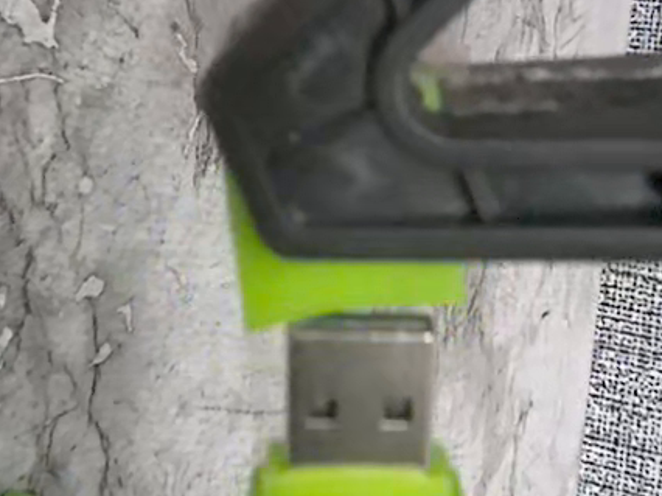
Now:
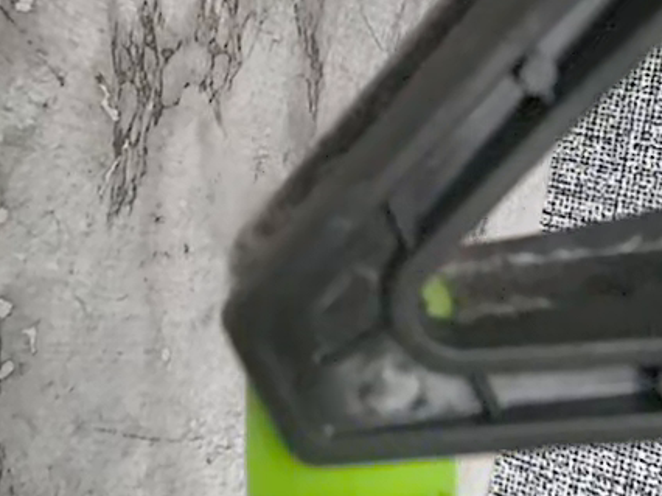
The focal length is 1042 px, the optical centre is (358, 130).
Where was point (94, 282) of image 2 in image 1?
[185, 250]
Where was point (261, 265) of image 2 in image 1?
moved
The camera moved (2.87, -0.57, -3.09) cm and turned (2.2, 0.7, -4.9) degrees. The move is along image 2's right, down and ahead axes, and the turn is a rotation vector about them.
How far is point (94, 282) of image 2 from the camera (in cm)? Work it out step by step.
Same point in image 1: (185, 250)
Lens distortion: small, but non-square pixels can throw off triangulation
Depth by eye ≈ 35.2 cm
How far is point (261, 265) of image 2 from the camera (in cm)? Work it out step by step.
Same point in image 1: it moved, so can't triangulate
Depth by eye ≈ 8.8 cm
